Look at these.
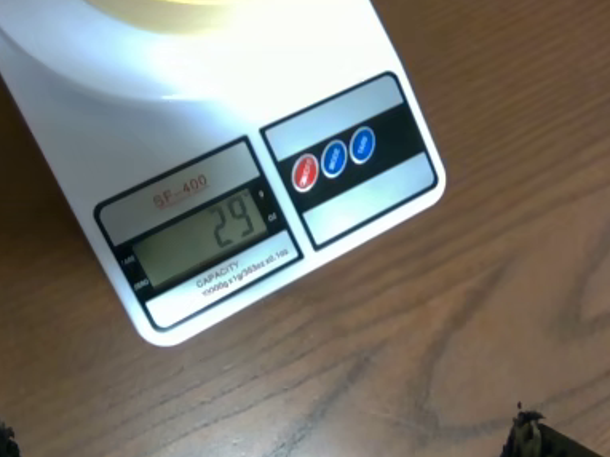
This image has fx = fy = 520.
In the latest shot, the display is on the left.
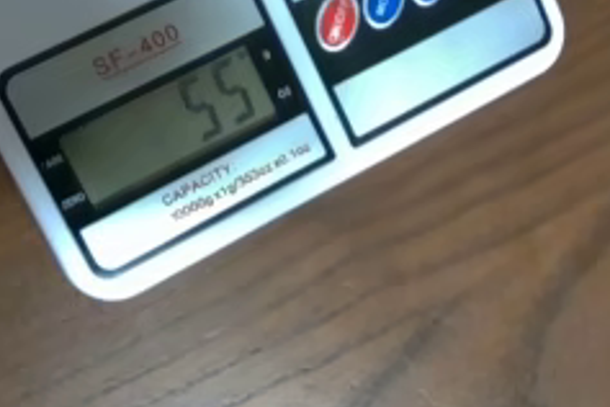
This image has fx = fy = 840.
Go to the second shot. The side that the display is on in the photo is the left.
